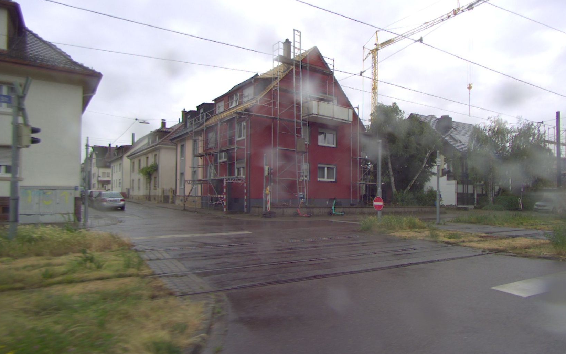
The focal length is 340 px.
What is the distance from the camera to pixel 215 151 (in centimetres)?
2745

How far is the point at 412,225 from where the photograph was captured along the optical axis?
14.4m

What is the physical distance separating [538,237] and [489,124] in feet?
111

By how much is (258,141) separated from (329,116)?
5.96m

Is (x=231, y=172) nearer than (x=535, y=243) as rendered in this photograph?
No

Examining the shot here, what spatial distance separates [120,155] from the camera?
203ft

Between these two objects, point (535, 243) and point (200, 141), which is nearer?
point (535, 243)

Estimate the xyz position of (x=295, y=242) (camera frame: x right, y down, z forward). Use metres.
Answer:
(0.37, 1.81, 9.74)

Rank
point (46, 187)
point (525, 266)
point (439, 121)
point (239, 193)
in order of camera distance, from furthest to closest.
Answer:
point (439, 121), point (239, 193), point (46, 187), point (525, 266)

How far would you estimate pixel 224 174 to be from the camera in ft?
72.5

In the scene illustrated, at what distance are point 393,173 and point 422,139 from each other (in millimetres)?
4351

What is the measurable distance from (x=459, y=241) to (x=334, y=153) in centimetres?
1821

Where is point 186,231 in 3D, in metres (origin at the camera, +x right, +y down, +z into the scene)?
(-3.36, 1.81, 11.88)

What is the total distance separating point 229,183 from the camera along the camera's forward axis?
83.7 feet

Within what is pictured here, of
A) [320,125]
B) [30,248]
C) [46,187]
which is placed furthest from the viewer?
[320,125]

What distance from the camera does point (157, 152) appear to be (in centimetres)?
4212

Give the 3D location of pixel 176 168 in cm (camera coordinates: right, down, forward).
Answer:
(-1120, -86, 3617)

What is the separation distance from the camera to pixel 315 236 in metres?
11.0

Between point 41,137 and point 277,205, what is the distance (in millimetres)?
12760

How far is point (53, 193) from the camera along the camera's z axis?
1581 cm

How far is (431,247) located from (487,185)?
31.6m

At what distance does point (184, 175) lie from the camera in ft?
111

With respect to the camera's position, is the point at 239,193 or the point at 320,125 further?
the point at 320,125
